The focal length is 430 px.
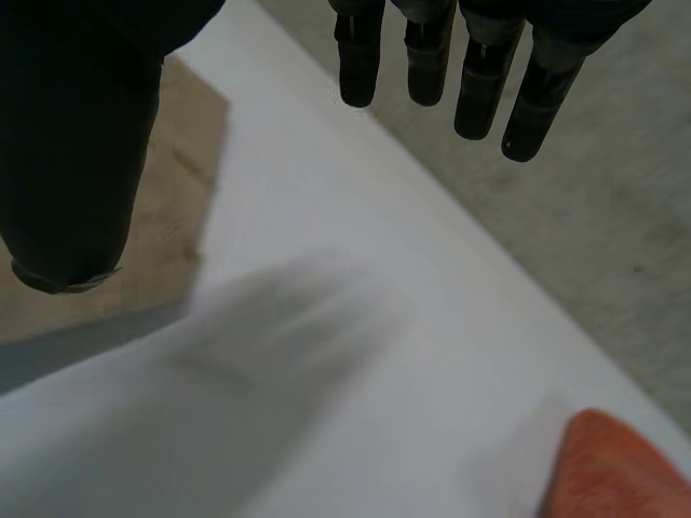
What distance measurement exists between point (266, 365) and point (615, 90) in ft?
1.75

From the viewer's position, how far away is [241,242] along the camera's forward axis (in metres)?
0.29

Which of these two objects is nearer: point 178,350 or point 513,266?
point 178,350

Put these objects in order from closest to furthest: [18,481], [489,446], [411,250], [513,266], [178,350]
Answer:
1. [18,481]
2. [178,350]
3. [489,446]
4. [411,250]
5. [513,266]

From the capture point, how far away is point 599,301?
571 millimetres

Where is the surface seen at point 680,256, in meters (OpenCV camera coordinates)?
(0.412, 0.001, 0.512)

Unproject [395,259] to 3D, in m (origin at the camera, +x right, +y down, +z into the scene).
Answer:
(0.050, 0.004, 0.393)

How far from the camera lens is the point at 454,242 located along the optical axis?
20.24 inches

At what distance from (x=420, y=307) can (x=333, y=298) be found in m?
0.10

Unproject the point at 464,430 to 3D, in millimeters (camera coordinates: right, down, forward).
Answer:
(84, 119, 288)

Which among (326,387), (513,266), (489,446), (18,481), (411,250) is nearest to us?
(18,481)

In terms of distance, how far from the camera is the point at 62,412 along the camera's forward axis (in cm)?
16.2

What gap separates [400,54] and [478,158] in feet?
0.66

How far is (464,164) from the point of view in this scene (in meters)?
0.63

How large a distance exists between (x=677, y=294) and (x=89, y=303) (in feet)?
2.05

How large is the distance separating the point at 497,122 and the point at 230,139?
0.39 m

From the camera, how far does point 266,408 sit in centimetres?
21.3

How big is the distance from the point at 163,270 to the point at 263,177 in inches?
5.73

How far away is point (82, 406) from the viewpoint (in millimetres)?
167

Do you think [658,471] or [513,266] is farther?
[513,266]

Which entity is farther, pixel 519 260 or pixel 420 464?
pixel 519 260

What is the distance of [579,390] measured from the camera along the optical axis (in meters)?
0.44

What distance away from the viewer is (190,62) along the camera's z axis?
0.42 metres
